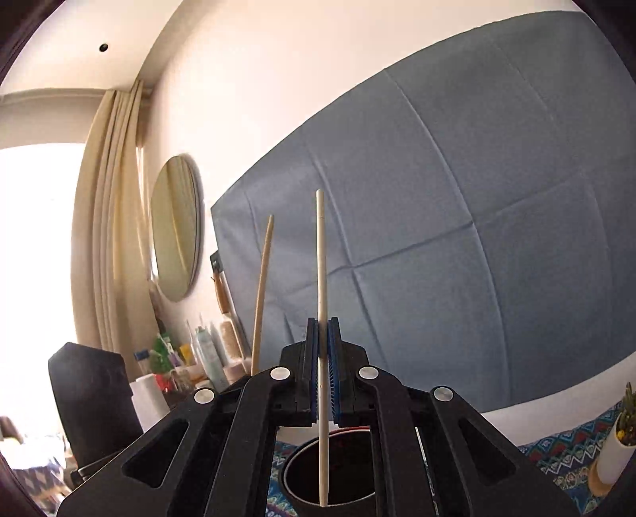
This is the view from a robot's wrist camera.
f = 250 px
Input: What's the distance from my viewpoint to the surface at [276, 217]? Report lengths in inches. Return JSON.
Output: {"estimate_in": 19.8}
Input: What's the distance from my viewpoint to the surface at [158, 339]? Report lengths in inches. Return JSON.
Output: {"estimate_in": 34.4}
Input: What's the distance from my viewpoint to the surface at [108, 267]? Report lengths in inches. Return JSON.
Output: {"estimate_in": 31.4}
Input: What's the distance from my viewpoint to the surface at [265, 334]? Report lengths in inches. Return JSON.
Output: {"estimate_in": 22.2}
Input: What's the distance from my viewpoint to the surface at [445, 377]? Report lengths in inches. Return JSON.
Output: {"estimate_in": 12.6}
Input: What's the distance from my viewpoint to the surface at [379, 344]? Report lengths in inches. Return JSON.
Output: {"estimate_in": 15.2}
